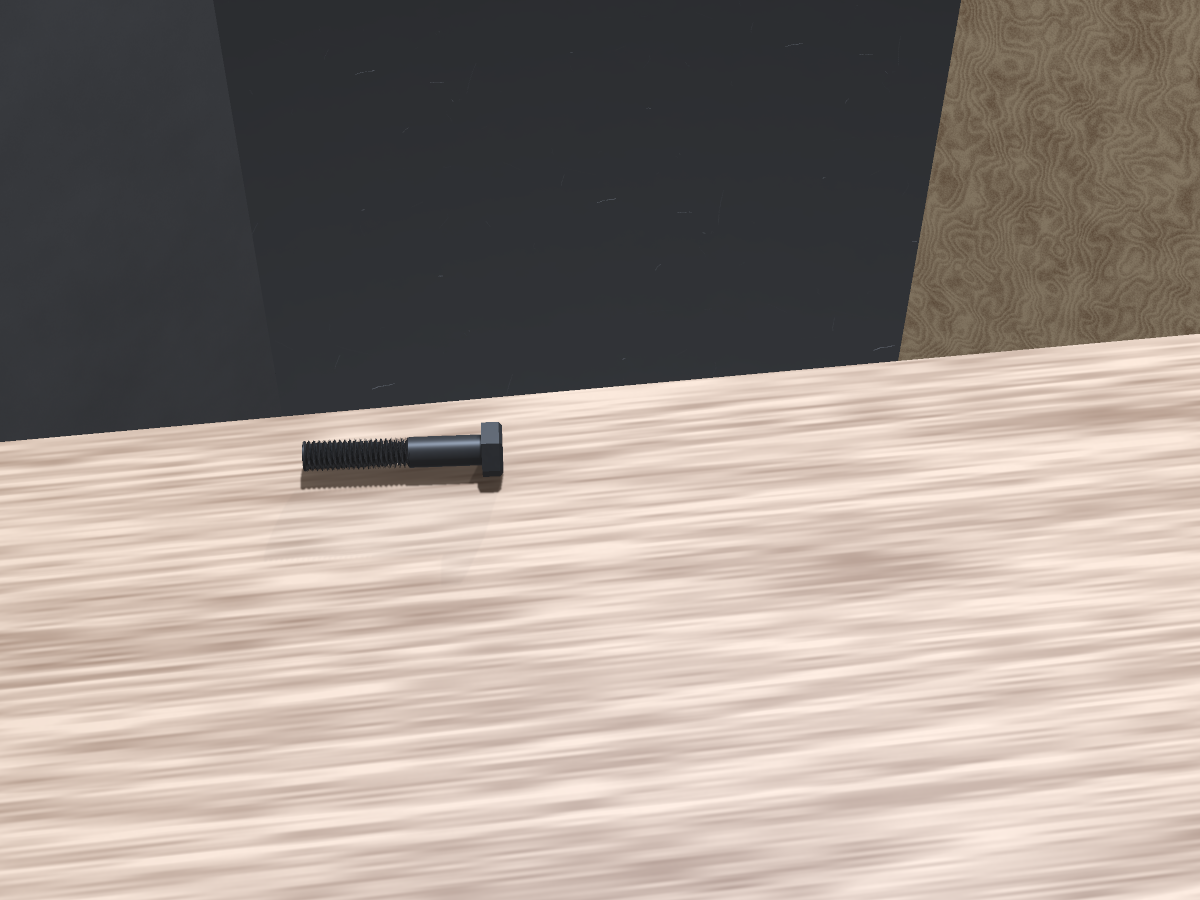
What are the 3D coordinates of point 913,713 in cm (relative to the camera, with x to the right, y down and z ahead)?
(4.5, 3.8, 27.9)

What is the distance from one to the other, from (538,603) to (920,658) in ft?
0.186

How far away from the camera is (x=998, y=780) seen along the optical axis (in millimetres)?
272

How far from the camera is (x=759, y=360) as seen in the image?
7.172 feet

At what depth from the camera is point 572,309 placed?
2.238m

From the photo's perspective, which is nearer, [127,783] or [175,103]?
[127,783]

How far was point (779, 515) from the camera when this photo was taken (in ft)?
0.995

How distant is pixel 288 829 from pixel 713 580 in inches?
2.89

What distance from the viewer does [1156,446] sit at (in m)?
0.314

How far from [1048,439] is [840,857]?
3.37 inches

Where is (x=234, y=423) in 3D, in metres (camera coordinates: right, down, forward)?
(-0.059, -0.004, 0.315)

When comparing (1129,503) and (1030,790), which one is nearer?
(1030,790)

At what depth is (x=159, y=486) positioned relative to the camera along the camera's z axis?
0.306 m

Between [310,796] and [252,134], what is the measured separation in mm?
2249

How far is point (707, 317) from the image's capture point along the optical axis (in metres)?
2.231

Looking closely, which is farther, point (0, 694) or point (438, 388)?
point (438, 388)

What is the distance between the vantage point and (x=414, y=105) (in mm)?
2481

